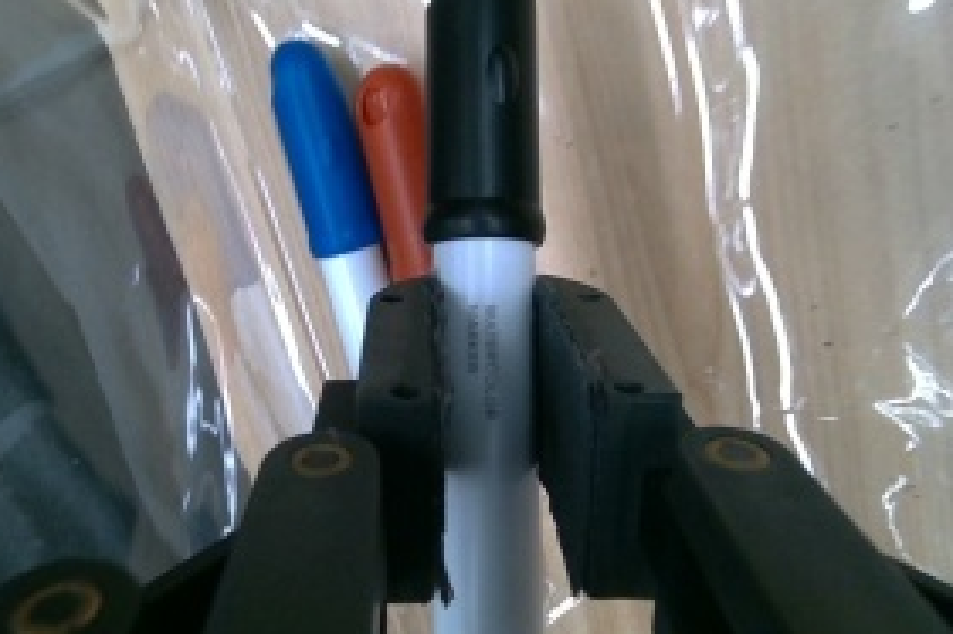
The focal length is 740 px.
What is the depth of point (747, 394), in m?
0.161
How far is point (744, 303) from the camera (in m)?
0.157
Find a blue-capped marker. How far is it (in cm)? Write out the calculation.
Position in the image: (320, 167)
Opposite edges: (304, 212), (369, 195)
Span in the image = sqrt((369 - 304)**2 + (212 - 195)**2) = 67 px
Physical span ~ 1.5 cm
Depth = focal length * physical span / span in the image = 740 * 1.5 / 67 = 16.6 cm
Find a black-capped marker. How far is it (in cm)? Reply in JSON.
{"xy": [483, 100], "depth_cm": 9.8}
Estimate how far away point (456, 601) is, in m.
0.093
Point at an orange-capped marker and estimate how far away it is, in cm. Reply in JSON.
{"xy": [398, 140], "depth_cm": 15.4}
